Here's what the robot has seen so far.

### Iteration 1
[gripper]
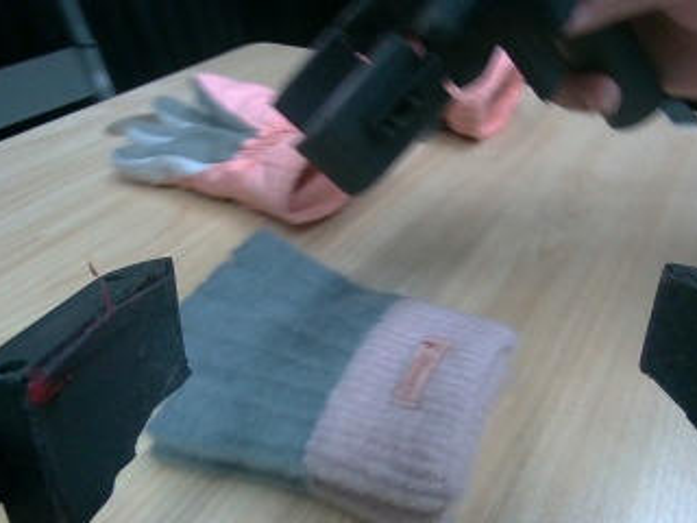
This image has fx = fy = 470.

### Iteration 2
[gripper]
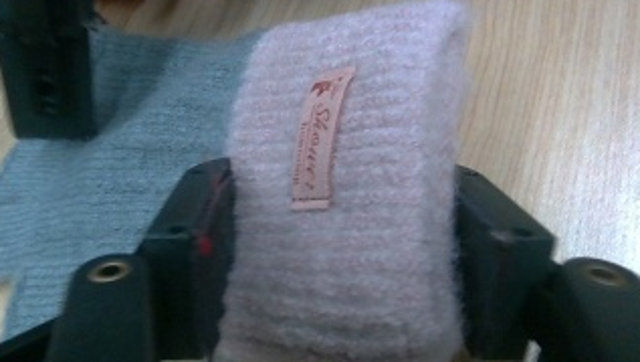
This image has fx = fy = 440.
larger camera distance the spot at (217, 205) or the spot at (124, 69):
The spot at (124, 69)
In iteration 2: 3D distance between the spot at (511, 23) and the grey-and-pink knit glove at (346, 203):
0.09 meters
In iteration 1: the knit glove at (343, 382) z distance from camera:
0.18 meters
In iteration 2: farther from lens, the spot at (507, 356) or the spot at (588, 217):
The spot at (588, 217)
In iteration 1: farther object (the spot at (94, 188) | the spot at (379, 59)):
The spot at (94, 188)
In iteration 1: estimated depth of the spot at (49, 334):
0.06 meters
